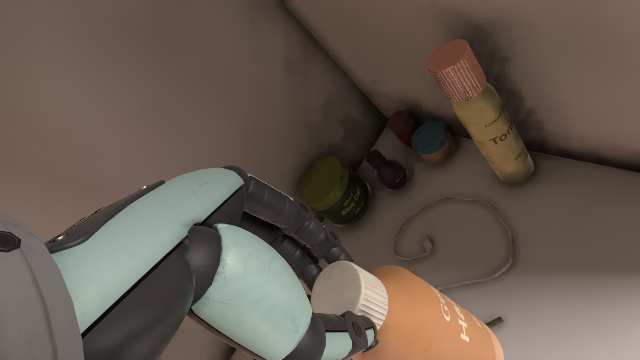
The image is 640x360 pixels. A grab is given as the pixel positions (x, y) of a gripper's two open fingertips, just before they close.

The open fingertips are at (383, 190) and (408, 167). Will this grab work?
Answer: No

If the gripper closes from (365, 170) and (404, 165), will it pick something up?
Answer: Yes

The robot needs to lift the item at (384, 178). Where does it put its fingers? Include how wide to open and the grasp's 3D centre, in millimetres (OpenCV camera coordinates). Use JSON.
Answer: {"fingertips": [[373, 180], [396, 156]], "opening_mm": 49, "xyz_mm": [99, -17, 481]}

